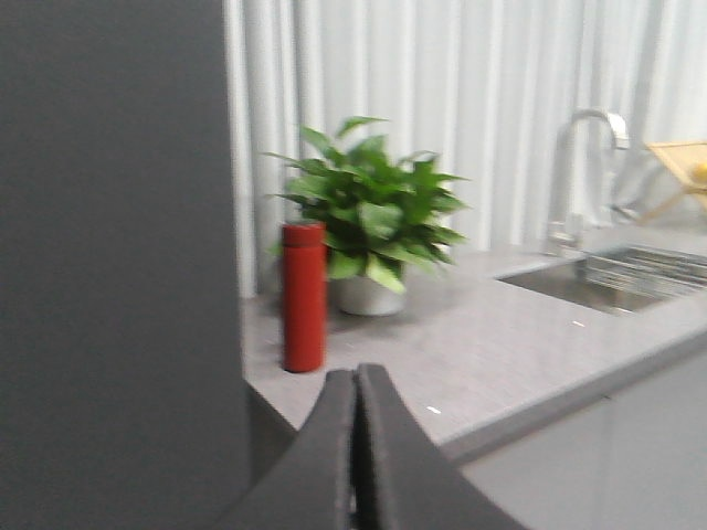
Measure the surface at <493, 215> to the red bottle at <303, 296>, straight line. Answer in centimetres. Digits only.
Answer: 83.3
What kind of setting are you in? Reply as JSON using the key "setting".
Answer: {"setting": "kitchen"}
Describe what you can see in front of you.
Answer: A grey counter runs across the view, holding a red cylindrical bottle and a leafy green plant in a white pot. Further along on the right are a sink and a curved faucet, with pale vertical folds like a curtain behind. A large dark panel fills the left side, and dark gripper parts show at the bottom.
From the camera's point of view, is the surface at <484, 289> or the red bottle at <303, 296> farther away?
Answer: surface at <484, 289>
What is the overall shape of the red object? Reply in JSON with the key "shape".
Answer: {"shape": "cylinder"}
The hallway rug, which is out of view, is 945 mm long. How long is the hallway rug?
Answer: The hallway rug is 945 mm long.
